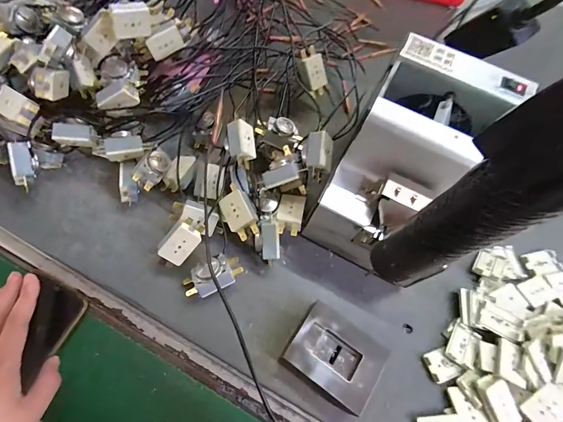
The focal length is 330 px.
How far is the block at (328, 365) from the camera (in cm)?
31.2
